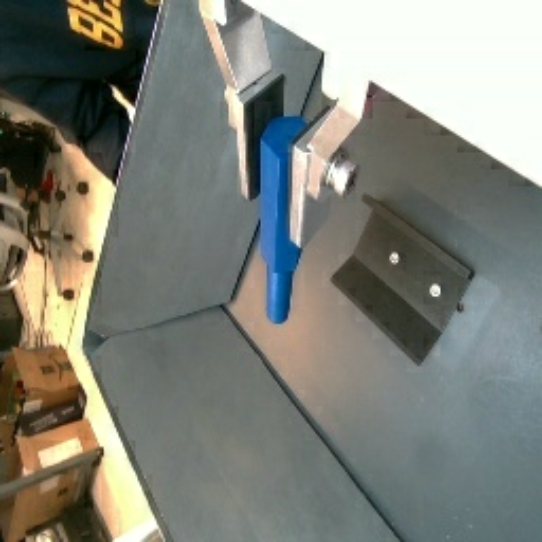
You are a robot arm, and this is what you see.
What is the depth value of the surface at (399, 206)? approx. 38.5 cm
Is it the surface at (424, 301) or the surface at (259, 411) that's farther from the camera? the surface at (259, 411)
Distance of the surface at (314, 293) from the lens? approx. 45.2 cm
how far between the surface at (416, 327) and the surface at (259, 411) approx. 22.7 cm
